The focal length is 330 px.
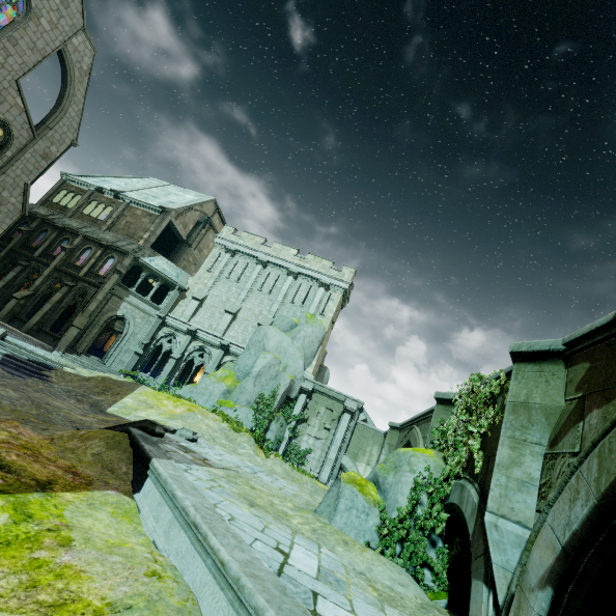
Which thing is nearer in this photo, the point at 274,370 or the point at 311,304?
the point at 274,370

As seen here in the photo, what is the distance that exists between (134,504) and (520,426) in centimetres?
758

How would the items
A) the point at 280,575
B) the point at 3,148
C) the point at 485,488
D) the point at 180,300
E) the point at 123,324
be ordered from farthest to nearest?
the point at 180,300, the point at 123,324, the point at 3,148, the point at 485,488, the point at 280,575

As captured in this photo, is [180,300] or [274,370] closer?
[274,370]

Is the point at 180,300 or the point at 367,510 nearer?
the point at 367,510

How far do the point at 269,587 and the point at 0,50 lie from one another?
99.2 feet

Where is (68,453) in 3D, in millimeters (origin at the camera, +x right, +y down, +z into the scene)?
(-5763, 3486, 8002)

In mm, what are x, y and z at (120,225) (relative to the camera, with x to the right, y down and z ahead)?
(-17420, -7701, 30467)

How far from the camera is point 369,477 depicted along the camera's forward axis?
33.7ft

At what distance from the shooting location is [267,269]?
1215 inches

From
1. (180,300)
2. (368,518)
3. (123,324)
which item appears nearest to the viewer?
(368,518)

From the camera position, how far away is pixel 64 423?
10732 mm

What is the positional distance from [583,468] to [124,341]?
96.0ft

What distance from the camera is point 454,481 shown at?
26.7ft

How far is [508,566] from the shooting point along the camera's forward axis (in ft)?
16.6

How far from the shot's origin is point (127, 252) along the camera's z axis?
27547 mm

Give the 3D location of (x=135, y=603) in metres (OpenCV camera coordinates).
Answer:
(-2.05, 3.47, 3.97)

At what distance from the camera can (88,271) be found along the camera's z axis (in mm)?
27056

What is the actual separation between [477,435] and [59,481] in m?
8.85

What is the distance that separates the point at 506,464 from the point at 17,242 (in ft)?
123

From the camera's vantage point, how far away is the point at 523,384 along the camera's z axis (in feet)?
20.0

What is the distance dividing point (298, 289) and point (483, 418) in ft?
75.9

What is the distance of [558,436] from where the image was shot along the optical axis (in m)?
5.21
